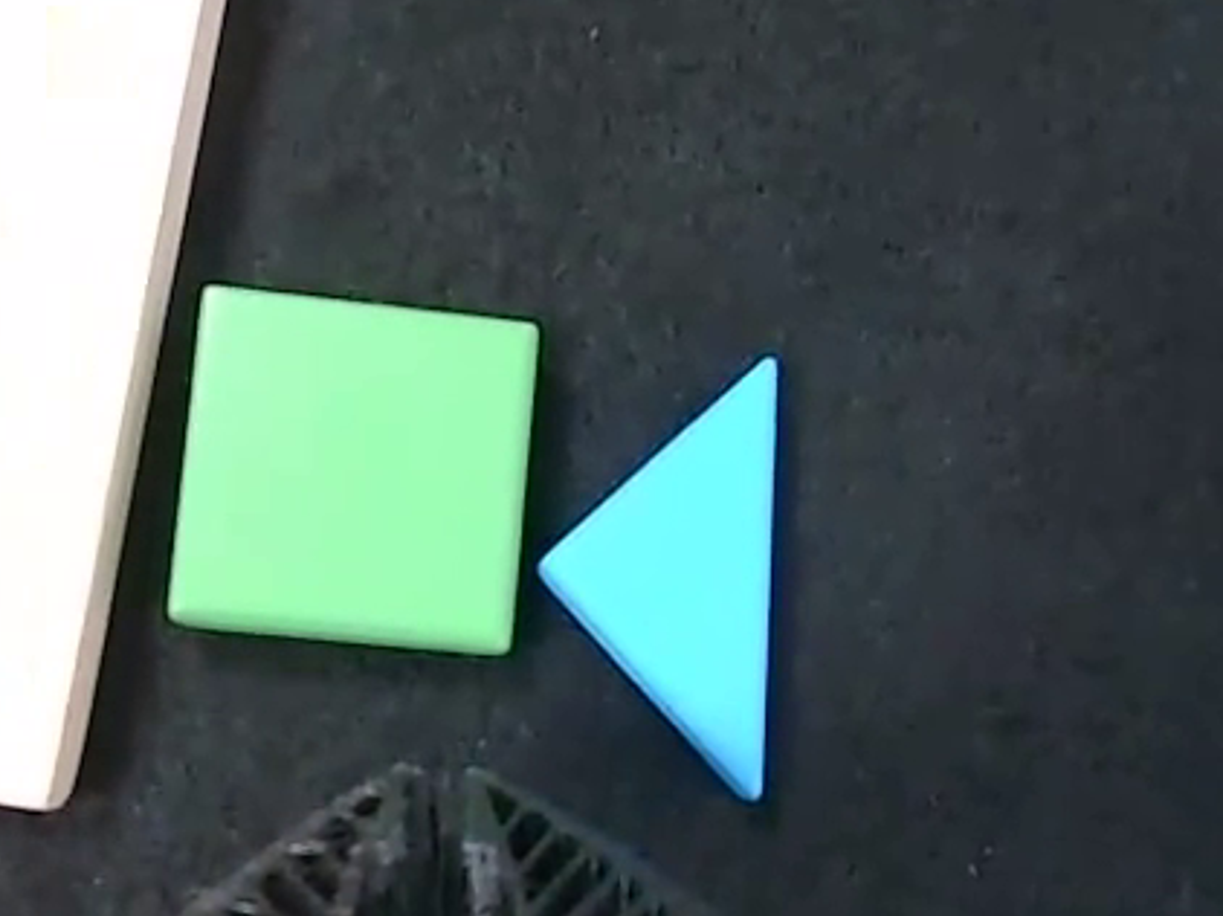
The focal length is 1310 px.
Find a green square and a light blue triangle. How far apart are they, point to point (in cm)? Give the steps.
Green square: pixel (355, 473), depth ≈ 14.2 cm
Light blue triangle: pixel (688, 578), depth ≈ 14.5 cm
Difference across the image ≈ 3.8 cm
Depth difference = 14.5 - 14.2 = 0.3 cm
Total distance = √(difference across the image² + depth difference²) = √(3.8² + 0.3²) = 3.8 cm
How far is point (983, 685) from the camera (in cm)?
15.5
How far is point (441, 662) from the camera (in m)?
0.151
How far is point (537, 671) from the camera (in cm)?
15.1
